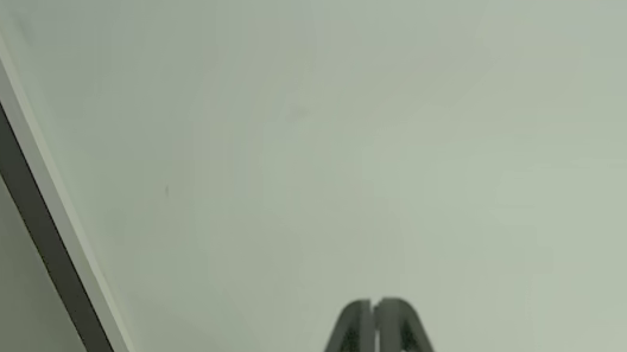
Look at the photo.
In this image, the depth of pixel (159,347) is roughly 0.82 metres.
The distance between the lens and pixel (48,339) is 0.77 metres.
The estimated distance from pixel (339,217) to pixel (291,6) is 0.24 metres.
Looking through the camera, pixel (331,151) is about 0.67 metres away.
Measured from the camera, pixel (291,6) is 0.62 metres away.
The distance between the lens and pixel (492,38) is 0.60 metres.
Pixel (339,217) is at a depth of 0.70 metres.
